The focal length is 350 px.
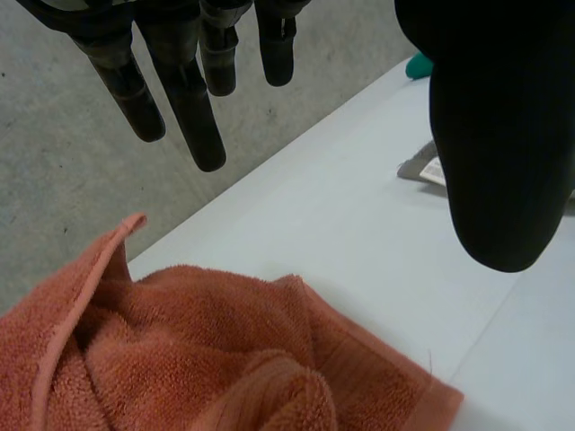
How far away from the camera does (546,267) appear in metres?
0.19

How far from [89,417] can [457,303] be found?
0.608 feet

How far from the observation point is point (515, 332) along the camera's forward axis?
0.554 ft

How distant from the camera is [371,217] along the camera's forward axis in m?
0.32

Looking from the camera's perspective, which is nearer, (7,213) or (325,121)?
(7,213)

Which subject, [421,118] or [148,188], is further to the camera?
[148,188]

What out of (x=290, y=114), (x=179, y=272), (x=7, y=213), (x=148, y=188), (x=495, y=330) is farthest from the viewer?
(x=290, y=114)

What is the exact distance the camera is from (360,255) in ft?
0.92

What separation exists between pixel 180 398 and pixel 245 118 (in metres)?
0.61

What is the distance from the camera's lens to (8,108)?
0.49 metres

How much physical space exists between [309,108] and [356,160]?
1.139 ft

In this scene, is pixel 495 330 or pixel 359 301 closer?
pixel 495 330

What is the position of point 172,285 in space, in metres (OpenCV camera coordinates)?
(-0.066, 0.038, 0.200)

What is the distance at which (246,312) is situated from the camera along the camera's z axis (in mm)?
193

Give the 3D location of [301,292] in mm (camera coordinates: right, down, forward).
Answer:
(9, 48, 232)

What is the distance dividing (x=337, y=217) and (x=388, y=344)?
0.17 metres

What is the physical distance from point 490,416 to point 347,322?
0.09m

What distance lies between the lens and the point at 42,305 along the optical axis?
160mm

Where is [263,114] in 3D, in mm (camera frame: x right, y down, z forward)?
(-49, -208, 704)

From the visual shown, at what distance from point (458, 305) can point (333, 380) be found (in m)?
0.08

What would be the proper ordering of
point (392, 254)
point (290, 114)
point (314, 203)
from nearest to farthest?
point (392, 254)
point (314, 203)
point (290, 114)

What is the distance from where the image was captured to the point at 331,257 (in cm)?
29.6

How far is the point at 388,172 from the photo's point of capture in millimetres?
381
